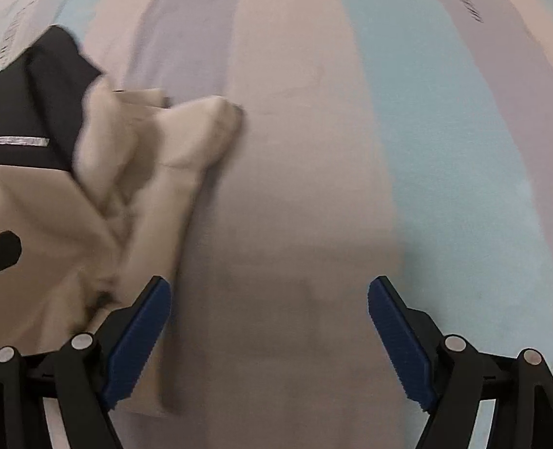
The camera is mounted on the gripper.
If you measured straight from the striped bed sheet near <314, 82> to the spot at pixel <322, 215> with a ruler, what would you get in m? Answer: Estimated: 0.148m.
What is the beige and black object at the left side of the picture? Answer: A crumpled piece of fabric
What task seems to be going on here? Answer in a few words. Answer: Handling or folding a piece of cloth
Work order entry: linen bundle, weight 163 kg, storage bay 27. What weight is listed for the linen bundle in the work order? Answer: The linen bundle's listed weight is 163 kg.
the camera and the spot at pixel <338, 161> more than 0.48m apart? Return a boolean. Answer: false
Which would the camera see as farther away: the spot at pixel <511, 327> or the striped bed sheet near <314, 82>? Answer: The striped bed sheet near <314, 82>, by depth.
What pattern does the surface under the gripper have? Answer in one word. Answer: Striped
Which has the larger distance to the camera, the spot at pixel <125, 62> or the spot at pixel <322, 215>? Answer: the spot at pixel <125, 62>
